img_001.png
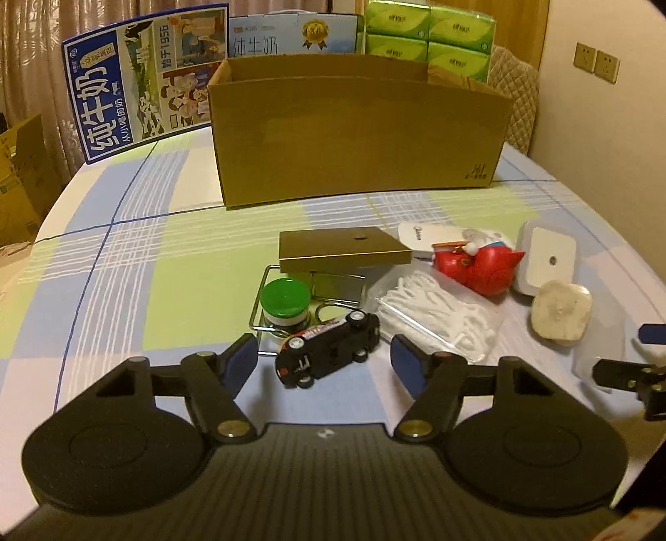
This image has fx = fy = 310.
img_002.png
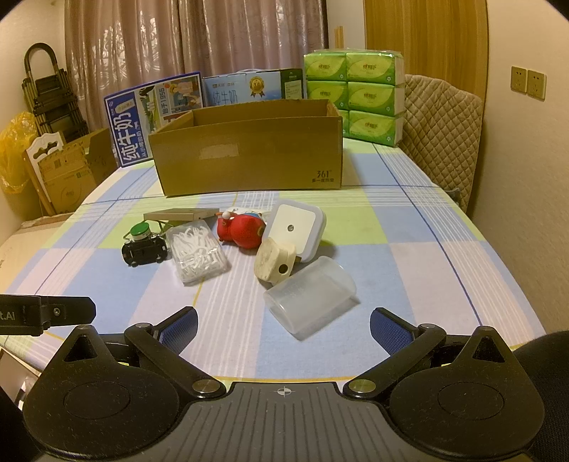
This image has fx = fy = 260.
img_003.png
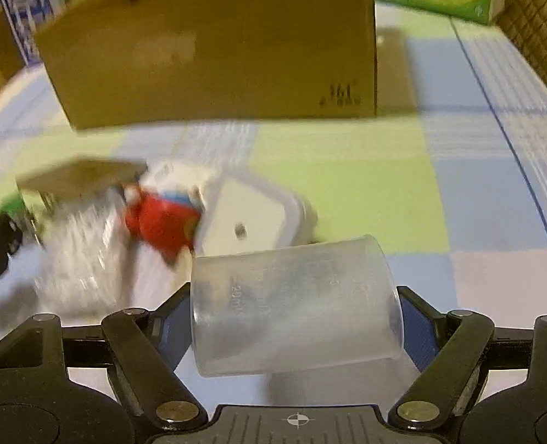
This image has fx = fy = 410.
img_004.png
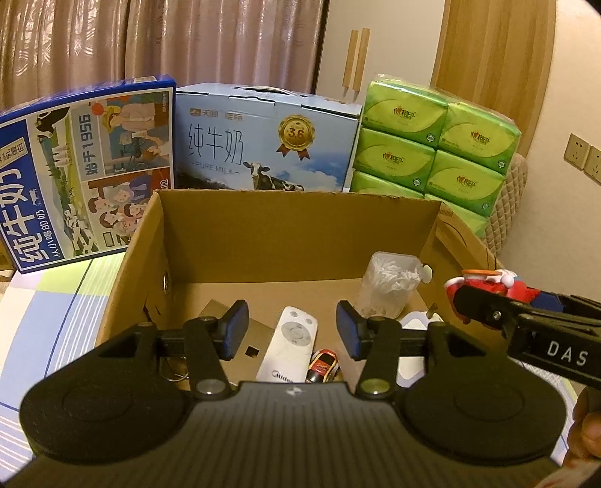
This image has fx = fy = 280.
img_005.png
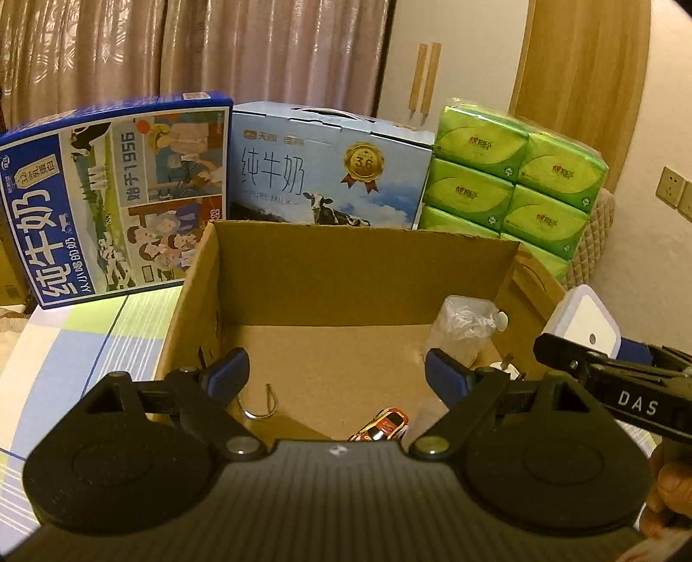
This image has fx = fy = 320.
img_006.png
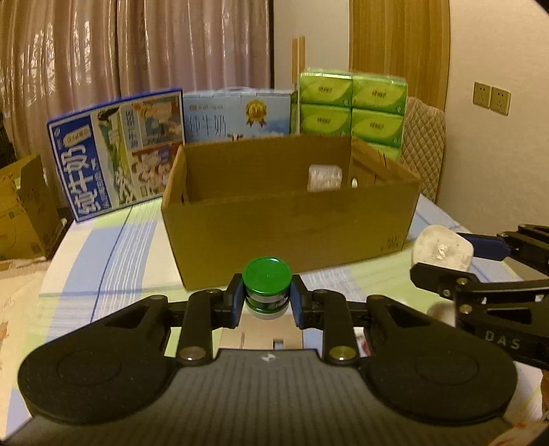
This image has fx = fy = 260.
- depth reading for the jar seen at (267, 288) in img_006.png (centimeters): 13.3
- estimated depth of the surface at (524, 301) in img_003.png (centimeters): 20.4
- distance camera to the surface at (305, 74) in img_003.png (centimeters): 32.8
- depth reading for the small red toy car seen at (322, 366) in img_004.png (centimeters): 24.9
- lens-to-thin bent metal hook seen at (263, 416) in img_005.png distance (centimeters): 25.8
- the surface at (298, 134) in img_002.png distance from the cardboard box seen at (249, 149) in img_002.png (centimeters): 8.2
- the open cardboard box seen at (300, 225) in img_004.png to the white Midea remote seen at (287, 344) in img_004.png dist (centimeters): 12.3
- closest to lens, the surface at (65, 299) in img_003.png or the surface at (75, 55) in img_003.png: surface at (65, 299) in img_003.png
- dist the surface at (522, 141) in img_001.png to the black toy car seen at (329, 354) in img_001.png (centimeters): 100.1
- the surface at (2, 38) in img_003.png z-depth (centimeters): 97.9
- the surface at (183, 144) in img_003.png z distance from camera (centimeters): 36.8
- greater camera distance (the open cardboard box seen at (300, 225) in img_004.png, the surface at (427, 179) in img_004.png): surface at (427, 179) in img_004.png
